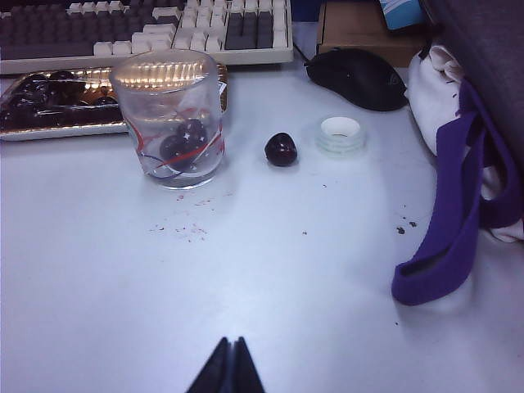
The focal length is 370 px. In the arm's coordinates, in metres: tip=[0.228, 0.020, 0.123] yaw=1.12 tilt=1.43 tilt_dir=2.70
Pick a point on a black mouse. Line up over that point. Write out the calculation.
Black mouse: pixel (358, 78)
Spot straight below the gripper: below the picture
Error right in the picture: about 0.093 m
Error up in the picture: about 0.340 m
Picture right, in the arm's axes = (cos(yaw), sin(yaw)) = (cos(1.12), sin(1.12)) = (0.436, 0.900)
Picture up, in the arm's axes = (-sin(yaw), cos(yaw)) = (-0.900, 0.436)
Move = error right * picture right + error up * picture up = 0.093 * (0.436, 0.900) + 0.340 * (-0.900, 0.436) = (-0.265, 0.232) m
Target = tip + move = (0.228, 0.020) + (-0.265, 0.232) = (-0.037, 0.252) m
Distance to move = sqrt((-0.265)^2 + 0.232^2) = 0.352 m
Lined up to begin with (within 0.02 m)? 0.352 >= 0.02, so no
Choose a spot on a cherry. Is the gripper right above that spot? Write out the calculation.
Cherry: pixel (280, 149)
Spot straight below the gripper: below the picture
Error right in the picture: about 0.010 m
Error up in the picture: about 0.223 m
Picture right, in the arm's axes = (cos(yaw), sin(yaw)) = (cos(1.12), sin(1.12)) = (0.436, 0.900)
Picture up, in the arm's axes = (-sin(yaw), cos(yaw)) = (-0.900, 0.436)
Move = error right * picture right + error up * picture up = 0.010 * (0.436, 0.900) + 0.223 * (-0.900, 0.436) = (-0.196, 0.106) m
Target = tip + move = (0.228, 0.020) + (-0.196, 0.106) = (0.032, 0.126) m
Distance to move = sqrt((-0.196)^2 + 0.106^2) = 0.223 m
Lined up (within 0.02 m)? 0.223 >= 0.02, so no
